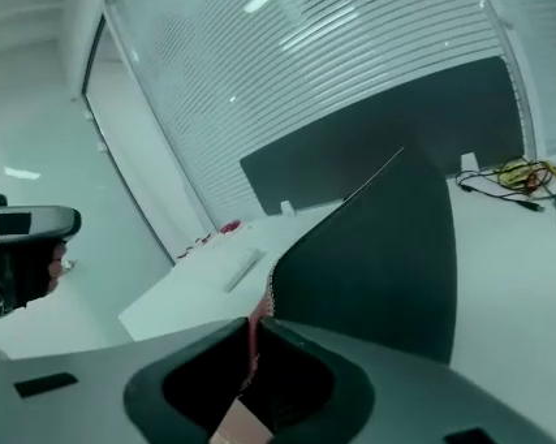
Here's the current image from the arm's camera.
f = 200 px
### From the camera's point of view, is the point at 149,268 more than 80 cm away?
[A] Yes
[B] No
A

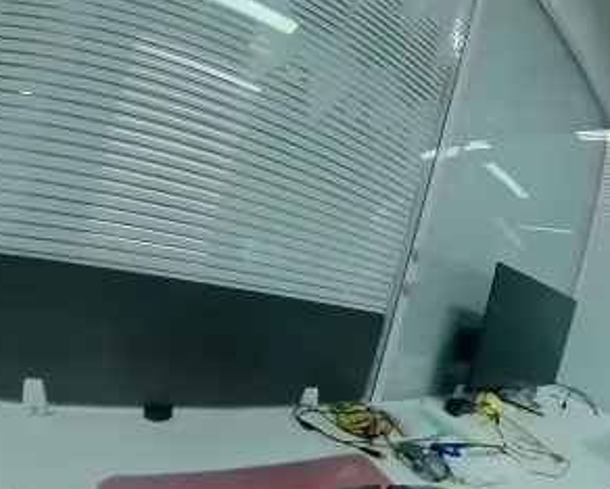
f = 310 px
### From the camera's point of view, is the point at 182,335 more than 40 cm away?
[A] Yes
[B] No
A

